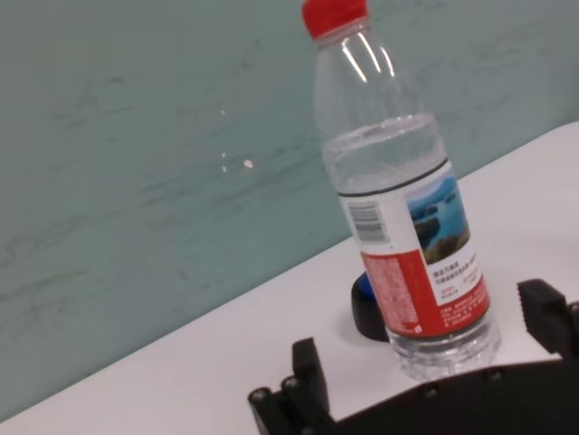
Depth to the bottle located at (x=404, y=190), please. Give it in cm. Answer in a sentence. Write "skip" for anything that's not in the picture. Looking through the camera, the bottle located at (x=404, y=190) is about 27.8 centimetres away.
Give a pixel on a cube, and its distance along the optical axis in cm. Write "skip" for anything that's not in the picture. skip
